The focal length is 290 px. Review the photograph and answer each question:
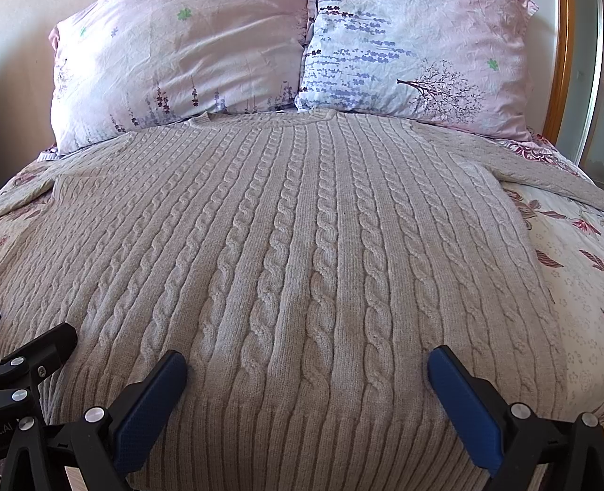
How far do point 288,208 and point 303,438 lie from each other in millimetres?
137

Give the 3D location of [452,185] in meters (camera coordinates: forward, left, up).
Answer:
(0.215, -0.125, 0.052)

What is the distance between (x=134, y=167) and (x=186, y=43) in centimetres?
23.5

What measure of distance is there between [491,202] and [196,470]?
0.24 meters

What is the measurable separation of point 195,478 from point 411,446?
8.2cm

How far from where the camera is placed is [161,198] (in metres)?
0.21

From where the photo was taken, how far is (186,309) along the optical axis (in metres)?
0.12

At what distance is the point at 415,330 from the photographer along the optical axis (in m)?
0.11

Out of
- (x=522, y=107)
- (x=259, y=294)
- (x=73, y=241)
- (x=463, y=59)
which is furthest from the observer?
(x=522, y=107)

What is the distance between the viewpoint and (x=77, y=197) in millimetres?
245

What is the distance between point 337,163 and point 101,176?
0.28 metres

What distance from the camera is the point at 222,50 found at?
368 millimetres

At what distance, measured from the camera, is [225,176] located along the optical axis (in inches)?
9.45

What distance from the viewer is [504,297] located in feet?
0.40

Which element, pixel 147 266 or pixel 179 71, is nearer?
pixel 147 266

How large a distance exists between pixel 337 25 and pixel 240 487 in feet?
1.74

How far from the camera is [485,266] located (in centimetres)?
14.0

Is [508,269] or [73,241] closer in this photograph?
[508,269]

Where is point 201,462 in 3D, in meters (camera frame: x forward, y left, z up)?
(0.080, 0.038, -0.079)

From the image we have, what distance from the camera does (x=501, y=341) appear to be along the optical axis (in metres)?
0.10

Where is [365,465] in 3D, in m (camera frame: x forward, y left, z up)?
(0.078, -0.022, -0.076)

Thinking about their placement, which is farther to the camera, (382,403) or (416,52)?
(416,52)

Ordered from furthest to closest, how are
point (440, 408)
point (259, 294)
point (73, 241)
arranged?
1. point (73, 241)
2. point (259, 294)
3. point (440, 408)
